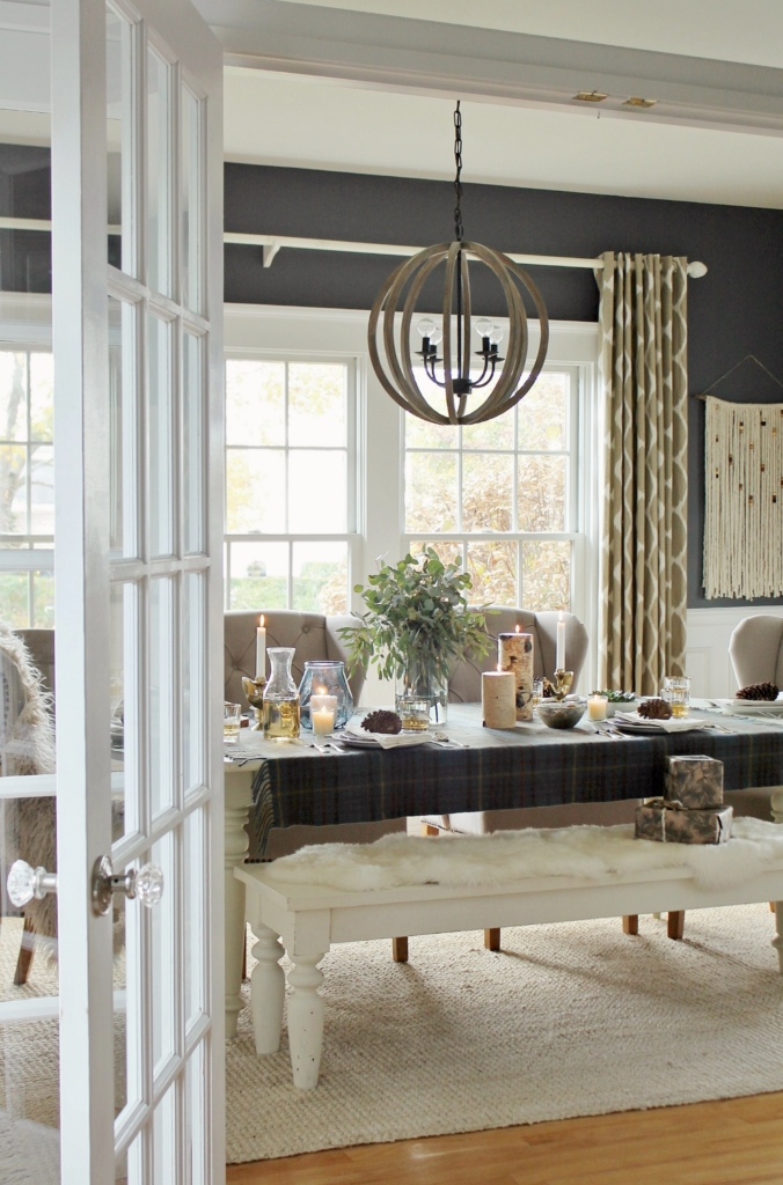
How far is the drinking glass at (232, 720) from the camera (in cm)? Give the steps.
Edge pixels: (233, 702), (231, 743)
True size ≈ 10.6 cm
Apparent size = √((233 − 231)² + (743 − 702)²) = 41 px
Focal length ≈ 1110 px
Depth = focal length × true size ÷ apparent size = 1110 × 10.6 ÷ 41 = 287.0 cm
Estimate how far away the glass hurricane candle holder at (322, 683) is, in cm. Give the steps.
Edge pixels: (335, 660), (335, 729)
True size ≈ 19.4 cm
Apparent size = 729 − 660 = 69 px
Depth = focal length × true size ÷ apparent size = 1110 × 19.4 ÷ 69 = 312.1 cm
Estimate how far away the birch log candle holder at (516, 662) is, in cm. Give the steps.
Edge pixels: (517, 631), (517, 720)
True size ≈ 25.9 cm
Apparent size = 720 − 631 = 89 px
Depth = focal length × true size ÷ apparent size = 1110 × 25.9 ÷ 89 = 323.0 cm
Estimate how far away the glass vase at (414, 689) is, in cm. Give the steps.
Edge pixels: (417, 659), (417, 729)
True size ≈ 19.5 cm
Apparent size = 729 − 659 = 70 px
Depth = focal length × true size ÷ apparent size = 1110 × 19.5 ÷ 70 = 309.2 cm
